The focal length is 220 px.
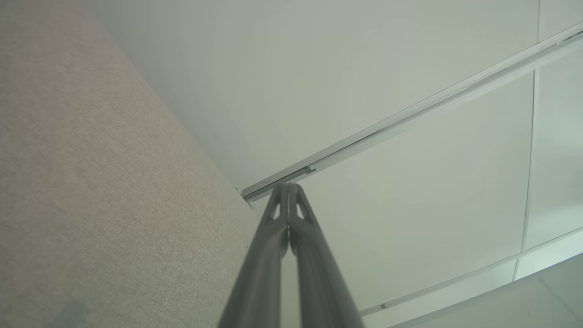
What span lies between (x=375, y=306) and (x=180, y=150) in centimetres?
136.7

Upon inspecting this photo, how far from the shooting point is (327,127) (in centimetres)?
69.3

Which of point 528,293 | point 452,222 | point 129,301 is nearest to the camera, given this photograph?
point 129,301

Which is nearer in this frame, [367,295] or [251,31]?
[251,31]

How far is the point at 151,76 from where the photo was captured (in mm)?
558

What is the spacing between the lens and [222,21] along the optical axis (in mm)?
515

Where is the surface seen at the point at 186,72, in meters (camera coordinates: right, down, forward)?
(-0.266, -0.262, 0.565)

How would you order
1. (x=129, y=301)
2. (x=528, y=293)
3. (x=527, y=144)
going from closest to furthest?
(x=129, y=301) → (x=527, y=144) → (x=528, y=293)

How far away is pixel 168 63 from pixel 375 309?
147.2cm

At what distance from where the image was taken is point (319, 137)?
70.9 centimetres

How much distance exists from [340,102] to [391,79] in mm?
155

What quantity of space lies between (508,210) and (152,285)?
127.0 centimetres

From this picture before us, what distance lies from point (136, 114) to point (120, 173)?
91 mm

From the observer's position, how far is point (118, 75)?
25.5 centimetres

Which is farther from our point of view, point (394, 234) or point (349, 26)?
point (394, 234)

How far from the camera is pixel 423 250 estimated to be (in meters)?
1.013

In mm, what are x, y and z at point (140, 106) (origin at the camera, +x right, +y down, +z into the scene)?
(-182, -82, 266)

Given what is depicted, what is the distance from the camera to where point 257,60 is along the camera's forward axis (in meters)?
0.570

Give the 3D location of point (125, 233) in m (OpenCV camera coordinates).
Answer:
(-0.133, 0.047, 0.176)

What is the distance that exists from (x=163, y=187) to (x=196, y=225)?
55 millimetres

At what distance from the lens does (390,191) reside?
2.723 feet

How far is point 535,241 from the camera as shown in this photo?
3.408 feet

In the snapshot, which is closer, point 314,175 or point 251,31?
point 251,31
